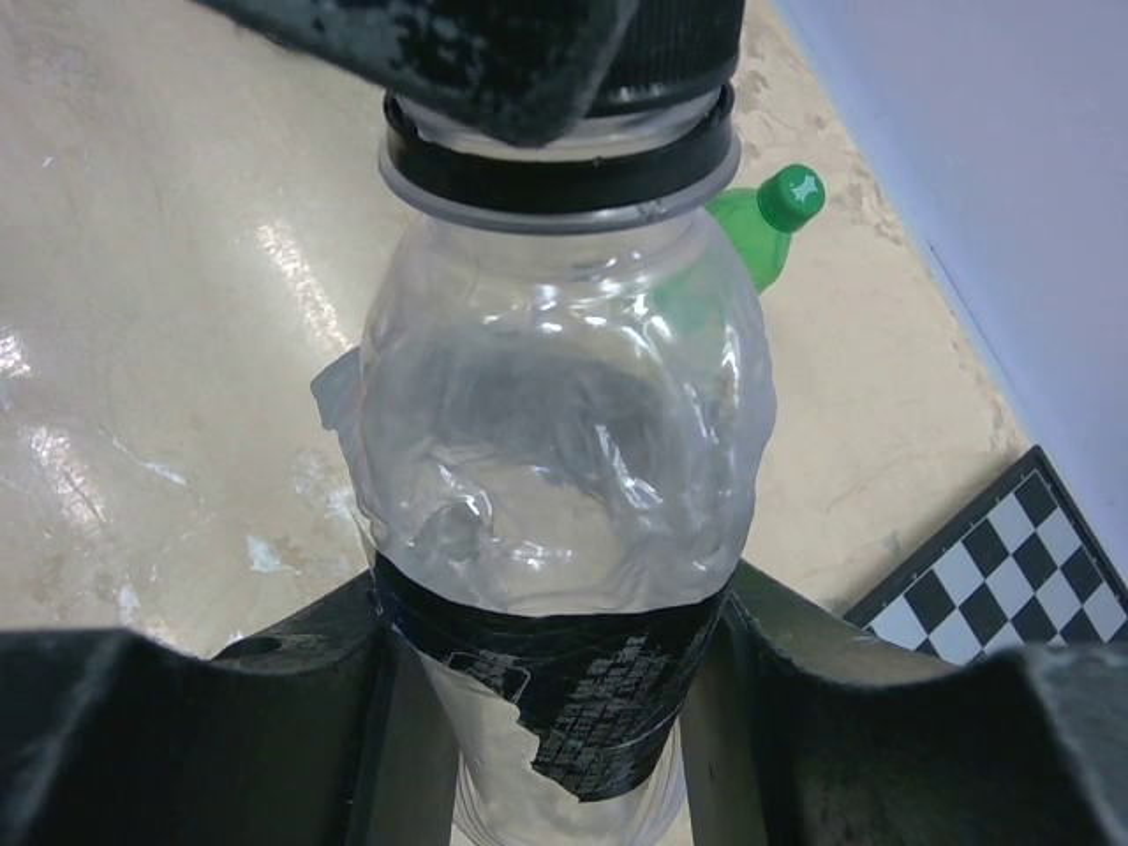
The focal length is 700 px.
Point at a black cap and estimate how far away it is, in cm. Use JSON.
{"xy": [679, 51], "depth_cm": 5.9}
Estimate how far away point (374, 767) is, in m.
0.07
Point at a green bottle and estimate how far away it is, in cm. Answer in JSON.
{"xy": [758, 219], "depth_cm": 37.4}
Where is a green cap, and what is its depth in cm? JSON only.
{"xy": [794, 194], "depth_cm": 35.4}
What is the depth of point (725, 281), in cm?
8.2
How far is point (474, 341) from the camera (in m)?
0.08
